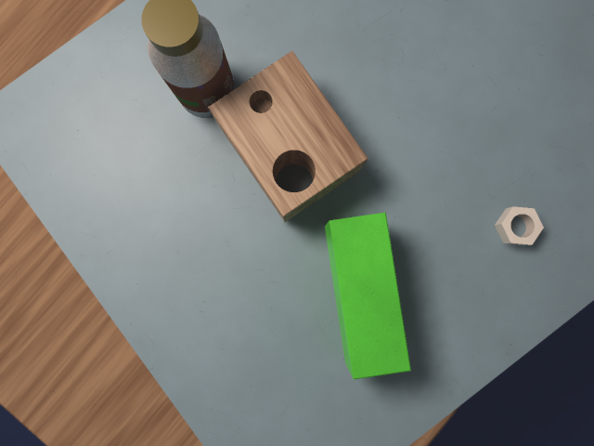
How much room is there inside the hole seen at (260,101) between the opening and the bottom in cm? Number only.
1.7
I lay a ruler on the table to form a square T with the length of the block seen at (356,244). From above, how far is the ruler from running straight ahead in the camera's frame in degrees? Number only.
82
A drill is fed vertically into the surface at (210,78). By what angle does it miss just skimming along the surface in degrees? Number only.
1
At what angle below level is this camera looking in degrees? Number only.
86
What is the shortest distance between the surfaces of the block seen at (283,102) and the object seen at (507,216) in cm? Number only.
10.5
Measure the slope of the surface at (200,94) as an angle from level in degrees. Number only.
90
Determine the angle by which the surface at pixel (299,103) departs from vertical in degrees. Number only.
90
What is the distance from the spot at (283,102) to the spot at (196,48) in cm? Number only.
6.9
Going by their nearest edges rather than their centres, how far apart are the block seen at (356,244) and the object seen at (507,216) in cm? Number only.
8.6
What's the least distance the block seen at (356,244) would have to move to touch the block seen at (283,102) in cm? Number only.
1.9
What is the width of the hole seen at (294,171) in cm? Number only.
2.7
